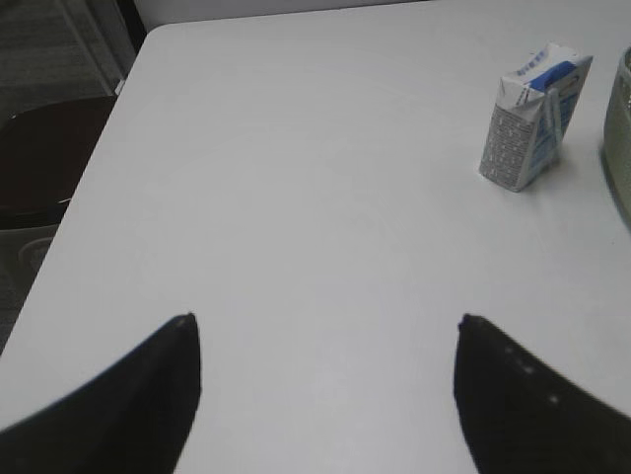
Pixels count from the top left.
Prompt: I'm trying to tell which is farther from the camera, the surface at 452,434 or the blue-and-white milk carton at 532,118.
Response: the blue-and-white milk carton at 532,118

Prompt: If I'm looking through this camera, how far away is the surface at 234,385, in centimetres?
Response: roughly 32.8 centimetres

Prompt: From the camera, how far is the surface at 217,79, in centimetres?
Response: roughly 55.3 centimetres

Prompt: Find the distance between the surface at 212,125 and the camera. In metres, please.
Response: roughly 0.502 metres

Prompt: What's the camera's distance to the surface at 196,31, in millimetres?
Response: roughly 620 millimetres

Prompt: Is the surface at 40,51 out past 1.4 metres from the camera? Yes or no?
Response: yes

